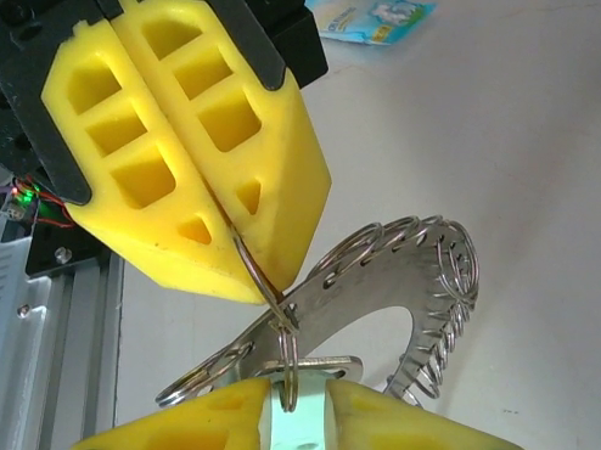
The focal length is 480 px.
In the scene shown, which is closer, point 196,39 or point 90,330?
point 196,39

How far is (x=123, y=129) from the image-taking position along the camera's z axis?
0.094 meters

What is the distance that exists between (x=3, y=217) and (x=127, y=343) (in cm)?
21.6

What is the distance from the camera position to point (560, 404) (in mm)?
253

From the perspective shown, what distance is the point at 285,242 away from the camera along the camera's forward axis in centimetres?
9.0

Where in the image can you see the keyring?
(392, 292)

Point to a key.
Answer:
(298,428)

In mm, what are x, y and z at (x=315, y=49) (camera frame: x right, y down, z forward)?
(5, -56, 154)

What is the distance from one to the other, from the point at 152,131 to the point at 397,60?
0.434 m

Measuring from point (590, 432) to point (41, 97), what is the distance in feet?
0.921

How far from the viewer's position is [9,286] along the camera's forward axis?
384 mm

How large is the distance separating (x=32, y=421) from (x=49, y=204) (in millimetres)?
187

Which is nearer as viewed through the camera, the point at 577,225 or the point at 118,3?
the point at 118,3

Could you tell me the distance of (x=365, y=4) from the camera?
0.524 metres

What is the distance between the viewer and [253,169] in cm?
8.7

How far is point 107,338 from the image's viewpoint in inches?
13.20

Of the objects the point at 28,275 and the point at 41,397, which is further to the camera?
the point at 28,275

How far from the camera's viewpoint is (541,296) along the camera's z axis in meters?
0.293

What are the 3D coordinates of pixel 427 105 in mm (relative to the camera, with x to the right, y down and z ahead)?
(113, -106, 427)
